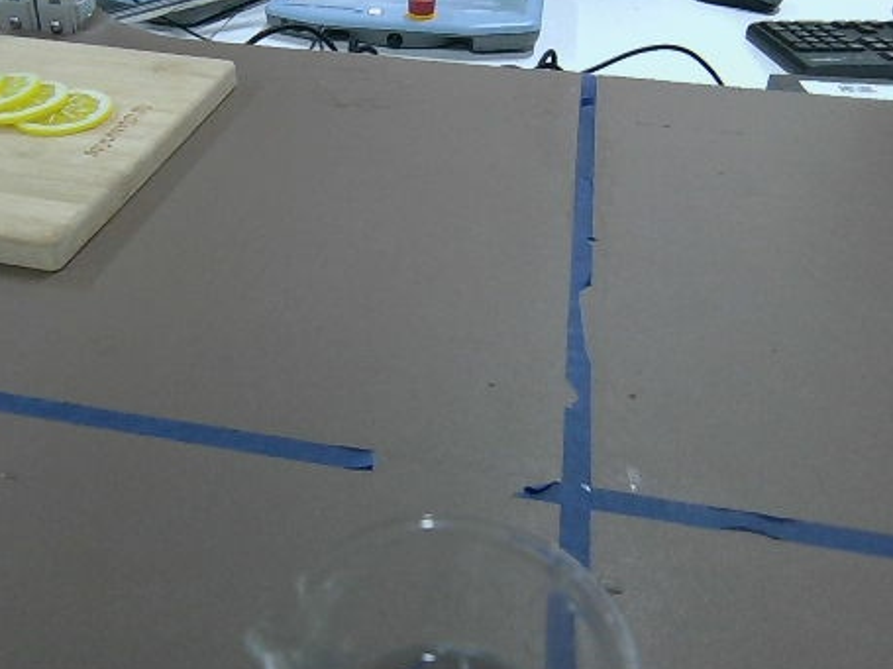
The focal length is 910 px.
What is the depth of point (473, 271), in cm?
43.0
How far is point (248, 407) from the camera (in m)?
0.35
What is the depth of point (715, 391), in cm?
36.2
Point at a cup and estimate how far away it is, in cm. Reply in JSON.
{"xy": [448, 636], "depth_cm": 26.1}
